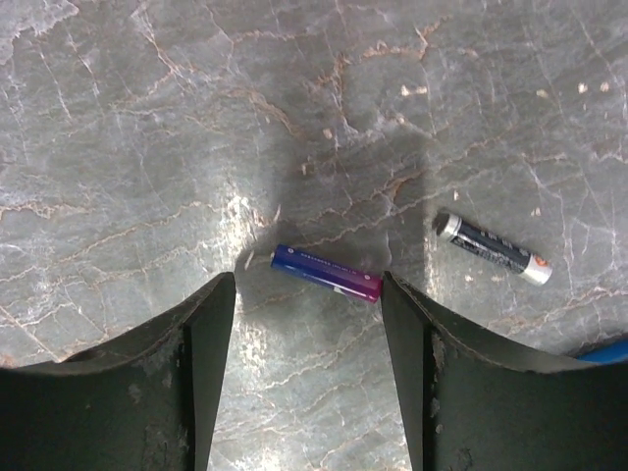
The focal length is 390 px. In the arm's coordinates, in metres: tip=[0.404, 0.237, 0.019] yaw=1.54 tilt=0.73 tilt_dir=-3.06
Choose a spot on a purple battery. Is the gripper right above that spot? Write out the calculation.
Purple battery: pixel (345, 280)
Going straight down, the gripper lands at: (306, 283)
Offset right in the picture ~ 0.015 m
Offset up in the picture ~ 0.002 m
Picture right, in the arm's axes = (cos(yaw), sin(yaw)) = (cos(1.54), sin(1.54)) = (0.031, 1.000)
Picture up, in the arm's axes = (-sin(yaw), cos(yaw)) = (-1.000, 0.031)
Move = offset right * picture right + offset up * picture up = 0.015 * (0.031, 1.000) + 0.002 * (-1.000, 0.031) = (-0.002, 0.015) m
Target = tip + move = (0.404, 0.237) + (-0.002, 0.015) = (0.402, 0.252) m
Distance to move = sqrt((-0.002)**2 + 0.015**2) = 0.015 m
Lined up (within 0.02 m)? 0.015 < 0.02, so yes
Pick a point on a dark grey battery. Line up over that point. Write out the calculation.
Dark grey battery: pixel (456, 231)
Going straight down, the gripper lands at: (306, 283)
Offset right in the picture ~ 0.054 m
Offset up in the picture ~ 0.022 m
Picture right, in the arm's axes = (cos(yaw), sin(yaw)) = (cos(1.54), sin(1.54)) = (0.031, 1.000)
Picture up, in the arm's axes = (-sin(yaw), cos(yaw)) = (-1.000, 0.031)
Move = offset right * picture right + offset up * picture up = 0.054 * (0.031, 1.000) + 0.022 * (-1.000, 0.031) = (-0.020, 0.055) m
Target = tip + move = (0.404, 0.237) + (-0.020, 0.055) = (0.384, 0.292) m
Distance to move = sqrt((-0.020)**2 + 0.055**2) = 0.059 m
Lined up to begin with (within 0.02 m)? 0.059 >= 0.02, so no
